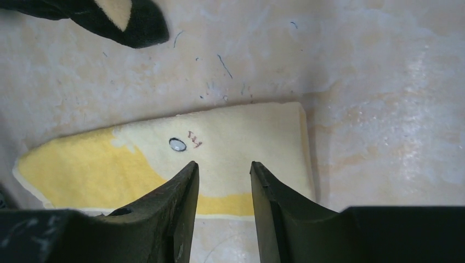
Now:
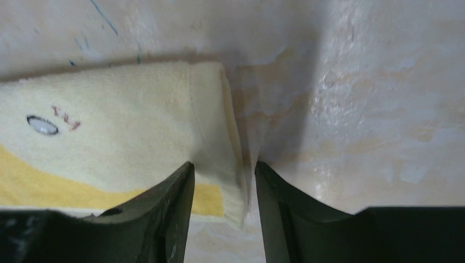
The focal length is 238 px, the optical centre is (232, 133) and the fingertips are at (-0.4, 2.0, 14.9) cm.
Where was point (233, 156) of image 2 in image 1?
[304, 164]
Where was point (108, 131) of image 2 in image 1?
[218, 148]
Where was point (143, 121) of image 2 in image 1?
[242, 141]
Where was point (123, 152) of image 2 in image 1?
[224, 164]
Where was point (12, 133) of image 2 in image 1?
[156, 151]
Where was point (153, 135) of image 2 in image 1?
[248, 150]
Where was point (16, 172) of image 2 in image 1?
[148, 181]
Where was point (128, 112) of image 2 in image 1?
[234, 135]
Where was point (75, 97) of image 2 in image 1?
[205, 124]
